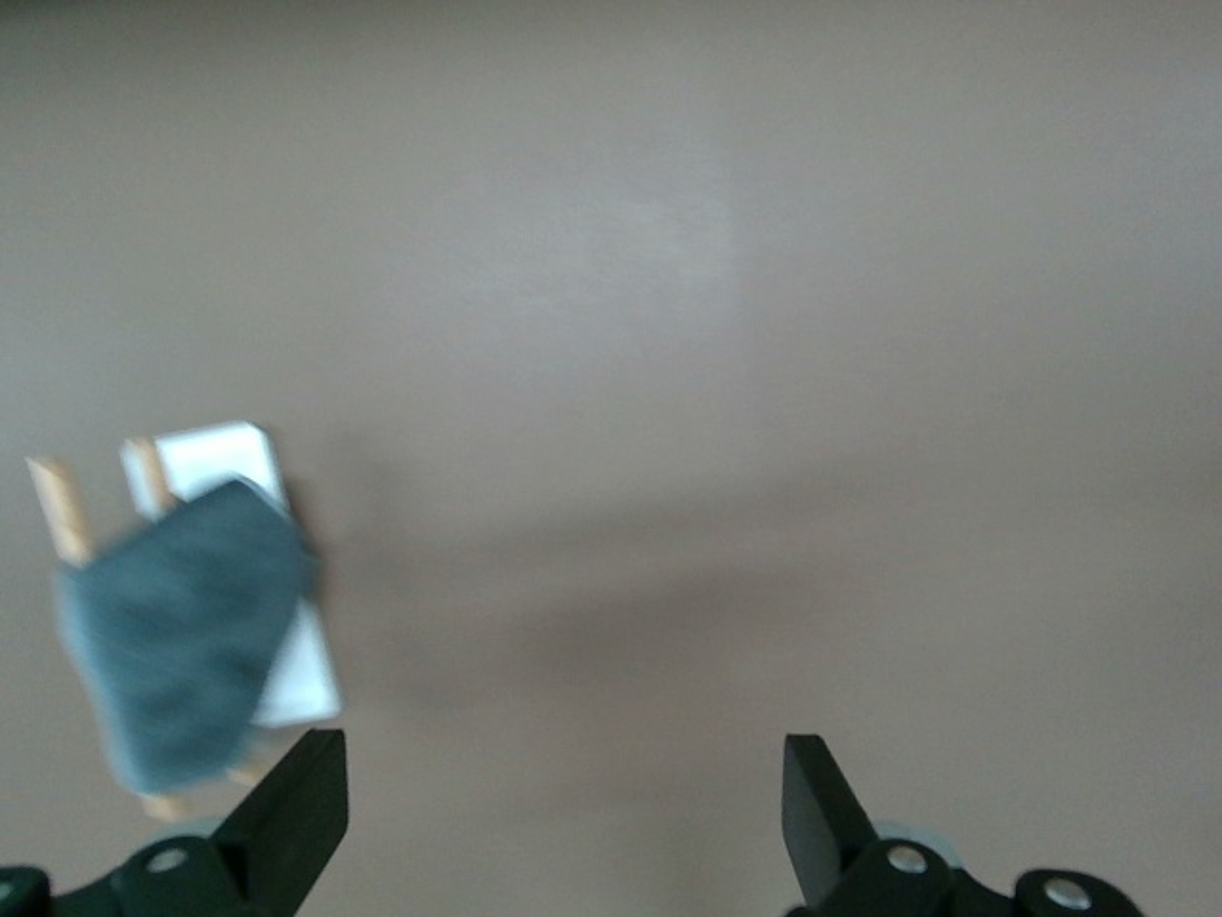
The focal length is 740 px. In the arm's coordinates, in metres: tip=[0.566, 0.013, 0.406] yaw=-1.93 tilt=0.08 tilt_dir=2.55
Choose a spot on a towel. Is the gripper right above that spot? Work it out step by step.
Towel: pixel (180, 650)
Where the gripper would land: (613, 459)
Offset right in the picture ≈ -0.274 m
Offset up in the picture ≈ -0.099 m
Picture right, in the arm's axes = (cos(yaw), sin(yaw)) = (cos(-1.93), sin(-1.93)) = (-0.352, -0.936)
Picture up, in the arm's axes = (-sin(yaw), cos(yaw)) = (0.936, -0.352)
Move = offset right × picture right + offset up × picture up = -0.274 × (-0.352, -0.936) + (-0.099) × (0.936, -0.352) = (0.004, 0.291) m
New position = tip + move = (0.566, 0.013) + (0.004, 0.291) = (0.570, 0.304) m
Length of the move = √(0.004² + 0.291²) = 0.291 m
Lined up (within 0.02 m)? 0.291 ≥ 0.02, so no
